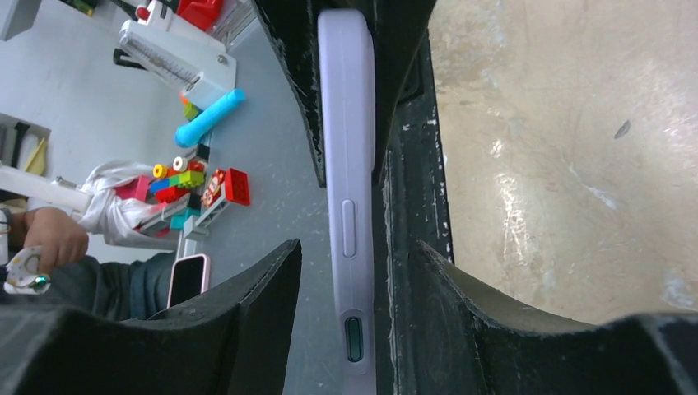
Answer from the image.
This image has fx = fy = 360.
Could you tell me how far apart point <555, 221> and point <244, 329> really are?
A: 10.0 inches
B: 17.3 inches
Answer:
A: 10.0 inches
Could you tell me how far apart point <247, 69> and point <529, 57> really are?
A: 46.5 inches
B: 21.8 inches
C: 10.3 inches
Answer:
B: 21.8 inches
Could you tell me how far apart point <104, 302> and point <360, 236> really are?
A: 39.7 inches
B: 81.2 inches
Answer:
A: 39.7 inches
